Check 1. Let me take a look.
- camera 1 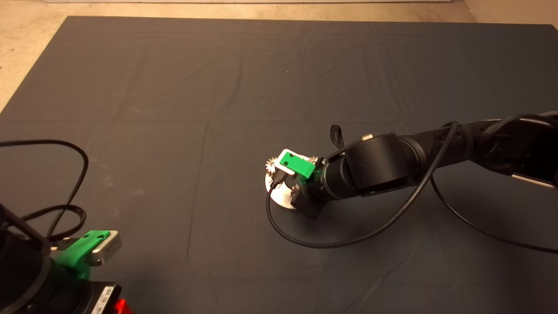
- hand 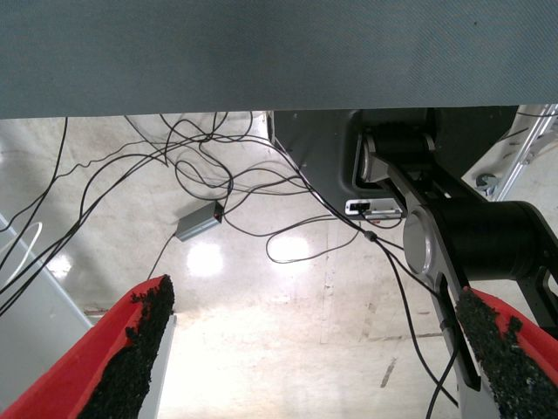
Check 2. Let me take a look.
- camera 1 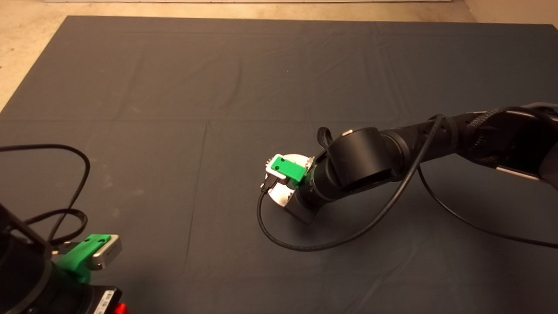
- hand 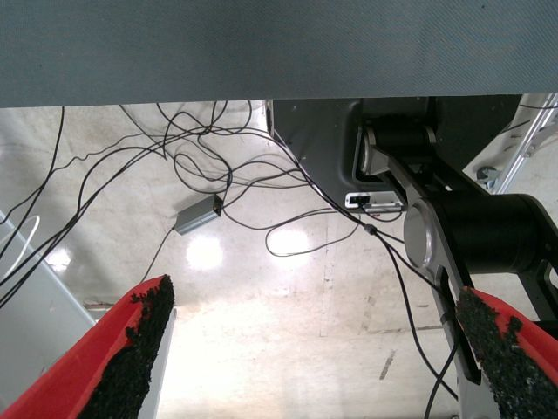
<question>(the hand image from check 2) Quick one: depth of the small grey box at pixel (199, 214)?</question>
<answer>1.35m, roughly.</answer>
